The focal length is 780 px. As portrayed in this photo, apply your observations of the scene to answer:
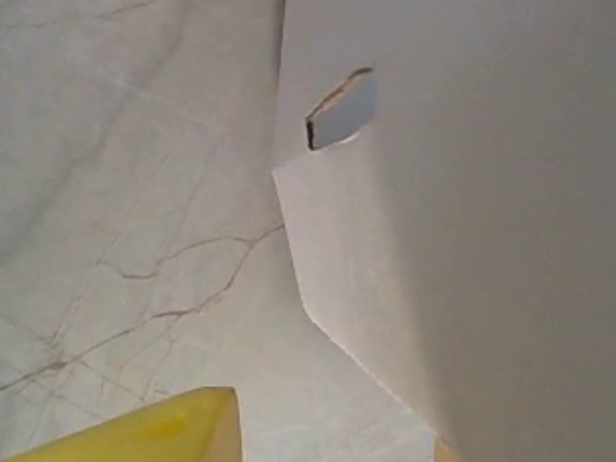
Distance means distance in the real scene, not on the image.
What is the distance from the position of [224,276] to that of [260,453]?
3.4cm

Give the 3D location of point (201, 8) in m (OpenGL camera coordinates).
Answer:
(-0.021, 0.043, -0.146)

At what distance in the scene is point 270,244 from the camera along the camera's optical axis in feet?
0.50

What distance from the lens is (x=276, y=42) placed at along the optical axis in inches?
5.94

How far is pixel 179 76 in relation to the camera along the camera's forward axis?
0.15 m

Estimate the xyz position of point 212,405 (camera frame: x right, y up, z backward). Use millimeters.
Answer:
(-10, -18, -86)

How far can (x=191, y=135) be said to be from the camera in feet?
0.48

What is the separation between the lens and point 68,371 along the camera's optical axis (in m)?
0.14

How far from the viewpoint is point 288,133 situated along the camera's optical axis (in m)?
0.14

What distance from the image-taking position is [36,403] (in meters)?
0.14

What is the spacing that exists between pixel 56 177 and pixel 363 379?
7.1 centimetres

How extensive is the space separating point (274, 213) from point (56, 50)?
5.0 centimetres

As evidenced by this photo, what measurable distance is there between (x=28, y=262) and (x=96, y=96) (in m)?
0.03

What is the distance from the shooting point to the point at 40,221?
0.14 metres

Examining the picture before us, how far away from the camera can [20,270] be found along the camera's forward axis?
140 mm

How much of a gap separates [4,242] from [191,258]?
33 mm

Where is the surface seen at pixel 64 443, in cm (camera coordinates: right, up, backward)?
(-2.4, -2.0, -7.9)
